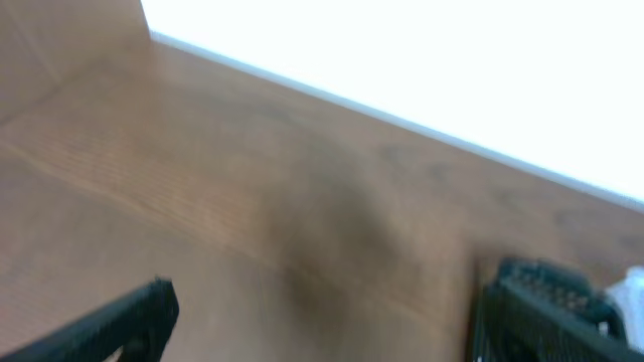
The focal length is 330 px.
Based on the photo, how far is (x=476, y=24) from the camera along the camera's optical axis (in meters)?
0.431

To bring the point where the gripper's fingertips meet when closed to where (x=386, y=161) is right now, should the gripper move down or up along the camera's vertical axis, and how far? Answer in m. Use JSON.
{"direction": "up", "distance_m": 0.066}

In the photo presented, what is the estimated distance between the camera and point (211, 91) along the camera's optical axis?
1.873 ft

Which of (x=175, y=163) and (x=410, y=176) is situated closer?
(x=175, y=163)

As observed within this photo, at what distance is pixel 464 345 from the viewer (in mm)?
373

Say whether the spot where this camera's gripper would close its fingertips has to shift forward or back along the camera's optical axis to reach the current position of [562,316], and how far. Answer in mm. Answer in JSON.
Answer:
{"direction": "back", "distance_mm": 29}

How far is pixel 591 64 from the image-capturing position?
0.416 metres

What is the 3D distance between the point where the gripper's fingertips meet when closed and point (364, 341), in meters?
0.305

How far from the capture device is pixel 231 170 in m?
0.474

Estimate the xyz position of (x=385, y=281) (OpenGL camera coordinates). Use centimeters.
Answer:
(7.7, -12.4, -40.6)

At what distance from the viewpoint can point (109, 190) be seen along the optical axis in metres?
0.426

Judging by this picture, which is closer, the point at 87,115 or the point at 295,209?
the point at 295,209

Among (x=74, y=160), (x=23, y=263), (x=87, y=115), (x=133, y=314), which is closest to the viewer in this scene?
(x=133, y=314)

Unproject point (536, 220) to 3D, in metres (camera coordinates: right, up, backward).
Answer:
(0.328, -0.060, -0.500)

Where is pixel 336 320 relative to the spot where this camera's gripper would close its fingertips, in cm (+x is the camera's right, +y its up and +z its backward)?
(1.5, -12.3, -27.4)

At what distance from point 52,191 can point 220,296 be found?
0.862 feet

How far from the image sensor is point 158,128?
50.3cm

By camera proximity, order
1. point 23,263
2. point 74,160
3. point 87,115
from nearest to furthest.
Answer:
point 23,263 → point 74,160 → point 87,115

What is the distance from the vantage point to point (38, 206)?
399 mm

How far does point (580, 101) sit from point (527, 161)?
5.10 inches

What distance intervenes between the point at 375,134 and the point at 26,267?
0.497 m

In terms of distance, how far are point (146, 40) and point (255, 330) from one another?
1.921 ft

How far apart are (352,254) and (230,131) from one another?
0.895ft

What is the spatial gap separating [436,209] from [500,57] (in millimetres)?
230

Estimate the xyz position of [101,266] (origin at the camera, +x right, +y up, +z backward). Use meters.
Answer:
(-0.253, -0.097, -0.367)

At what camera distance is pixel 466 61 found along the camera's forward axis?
1.543 feet

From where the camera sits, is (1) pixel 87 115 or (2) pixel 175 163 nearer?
(2) pixel 175 163
